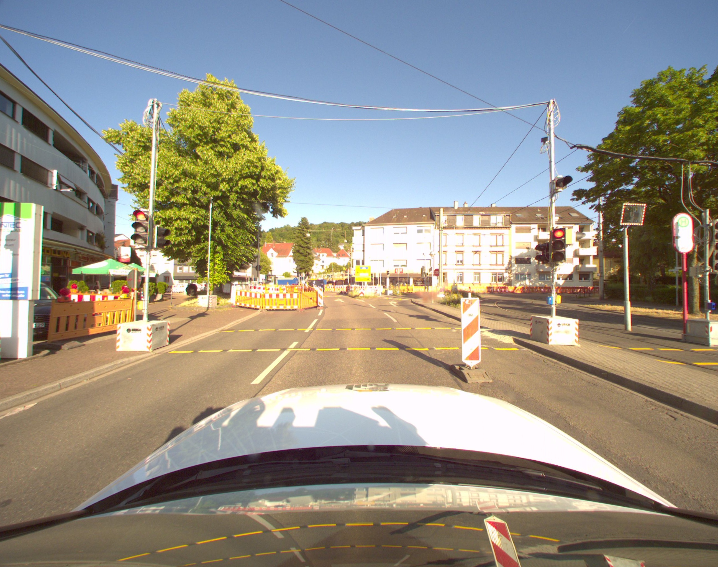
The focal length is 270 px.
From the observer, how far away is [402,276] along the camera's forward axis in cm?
4874

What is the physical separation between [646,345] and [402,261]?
139 ft

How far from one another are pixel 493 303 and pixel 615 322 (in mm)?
9809

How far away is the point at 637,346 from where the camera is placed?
694 centimetres

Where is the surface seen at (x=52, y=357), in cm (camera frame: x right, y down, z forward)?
(-620, 149, 535)

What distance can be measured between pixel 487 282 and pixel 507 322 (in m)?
40.5

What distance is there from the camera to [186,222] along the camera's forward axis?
47.3 feet

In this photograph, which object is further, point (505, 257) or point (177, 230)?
point (505, 257)

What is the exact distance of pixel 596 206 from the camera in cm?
1598

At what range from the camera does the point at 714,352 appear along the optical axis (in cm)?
630

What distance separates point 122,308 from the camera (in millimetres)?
8139

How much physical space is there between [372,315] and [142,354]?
8.53 meters

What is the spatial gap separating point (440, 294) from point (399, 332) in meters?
14.1

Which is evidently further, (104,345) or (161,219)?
(161,219)

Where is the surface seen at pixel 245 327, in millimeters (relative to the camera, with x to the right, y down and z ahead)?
(-4258, 1622, 9619)

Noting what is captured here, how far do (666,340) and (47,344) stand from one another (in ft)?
52.4

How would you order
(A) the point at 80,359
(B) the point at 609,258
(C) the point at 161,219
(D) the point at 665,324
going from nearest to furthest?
(A) the point at 80,359 < (D) the point at 665,324 < (C) the point at 161,219 < (B) the point at 609,258

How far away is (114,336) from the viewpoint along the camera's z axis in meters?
7.70

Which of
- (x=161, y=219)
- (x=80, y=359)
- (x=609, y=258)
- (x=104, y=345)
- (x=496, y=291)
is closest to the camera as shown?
(x=80, y=359)

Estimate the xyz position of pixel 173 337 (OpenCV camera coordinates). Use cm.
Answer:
(-545, 158, 770)

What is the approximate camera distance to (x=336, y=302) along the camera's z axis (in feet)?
70.3

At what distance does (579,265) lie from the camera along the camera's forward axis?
45.7 metres

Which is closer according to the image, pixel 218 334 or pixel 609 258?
pixel 218 334
